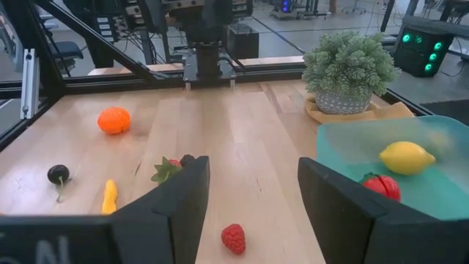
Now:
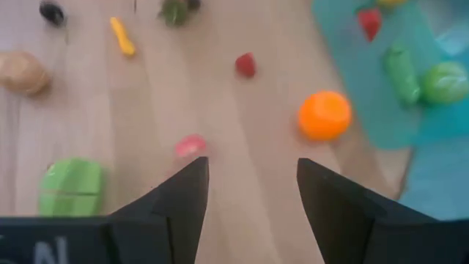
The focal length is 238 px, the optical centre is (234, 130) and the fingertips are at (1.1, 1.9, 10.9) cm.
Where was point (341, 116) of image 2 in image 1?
out of view
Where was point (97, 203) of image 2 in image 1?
out of view
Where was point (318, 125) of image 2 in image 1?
out of view
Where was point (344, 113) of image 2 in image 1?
out of view
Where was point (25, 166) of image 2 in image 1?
out of view
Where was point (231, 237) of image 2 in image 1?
out of view
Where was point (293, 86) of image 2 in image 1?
out of view
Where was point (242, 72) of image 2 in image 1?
[228, 247]
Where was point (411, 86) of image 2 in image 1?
out of view
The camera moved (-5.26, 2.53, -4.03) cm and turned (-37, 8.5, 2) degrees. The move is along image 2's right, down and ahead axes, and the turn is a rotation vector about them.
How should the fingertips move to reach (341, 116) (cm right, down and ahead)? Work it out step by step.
Match in image 1: out of view, so can't triangulate
Estimated depth: about 23.6 cm
Right of the camera: about 10.8 cm
Down from the camera: about -1.5 cm
Offset = (right, down, depth) - fingertips = (10.8, -1.5, 23.6) - (1.1, 1.9, 10.9) = (9.7, -3.4, 12.7) cm
Between the fingers? no
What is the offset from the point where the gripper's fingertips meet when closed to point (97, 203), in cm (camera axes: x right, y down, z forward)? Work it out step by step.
Match in image 1: out of view, so can't triangulate
Estimated depth: about 21.3 cm
Right of the camera: about -12.4 cm
Down from the camera: about 6.6 cm
Offset = (right, down, depth) - fingertips = (-12.4, 6.6, 21.3) - (1.1, 1.9, 10.9) = (-13.5, 4.7, 10.4) cm
Between the fingers? no
